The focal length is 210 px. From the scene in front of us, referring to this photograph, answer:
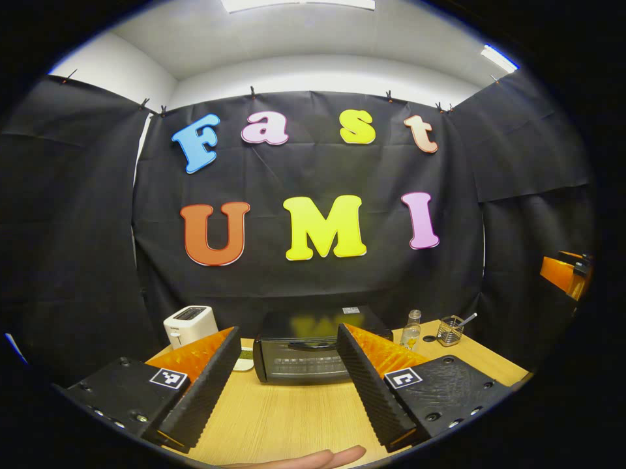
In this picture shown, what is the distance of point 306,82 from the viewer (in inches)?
34.47

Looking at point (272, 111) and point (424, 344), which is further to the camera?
point (272, 111)

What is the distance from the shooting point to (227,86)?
80.5 cm

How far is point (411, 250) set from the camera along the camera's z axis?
80.6 cm

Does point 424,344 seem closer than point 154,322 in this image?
Yes

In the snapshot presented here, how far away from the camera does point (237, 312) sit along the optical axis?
2.415 feet

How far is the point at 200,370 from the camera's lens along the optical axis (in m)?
0.068

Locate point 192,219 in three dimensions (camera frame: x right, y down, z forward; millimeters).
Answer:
(-492, -71, 750)

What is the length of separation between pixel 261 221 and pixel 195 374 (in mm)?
754

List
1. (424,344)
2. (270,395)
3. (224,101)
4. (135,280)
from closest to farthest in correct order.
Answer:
(270,395)
(424,344)
(135,280)
(224,101)

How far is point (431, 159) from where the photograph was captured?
33.27 inches

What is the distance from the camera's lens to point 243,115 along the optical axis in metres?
0.795

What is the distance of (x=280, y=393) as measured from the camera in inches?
14.38

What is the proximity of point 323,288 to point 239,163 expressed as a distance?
2.206 feet

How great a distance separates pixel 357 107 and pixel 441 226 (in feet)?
2.512

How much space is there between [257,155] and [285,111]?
0.309 metres

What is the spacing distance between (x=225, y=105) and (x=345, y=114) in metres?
0.591

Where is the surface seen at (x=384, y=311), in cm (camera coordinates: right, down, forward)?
(30.2, 35.3, 77.3)

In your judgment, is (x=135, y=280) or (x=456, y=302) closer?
(x=135, y=280)

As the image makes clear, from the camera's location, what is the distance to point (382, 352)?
0.310 ft

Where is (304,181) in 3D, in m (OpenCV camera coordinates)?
(-0.032, -0.243, 0.813)

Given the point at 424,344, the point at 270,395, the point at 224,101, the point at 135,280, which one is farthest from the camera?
the point at 224,101

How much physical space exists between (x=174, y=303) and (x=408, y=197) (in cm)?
115.7
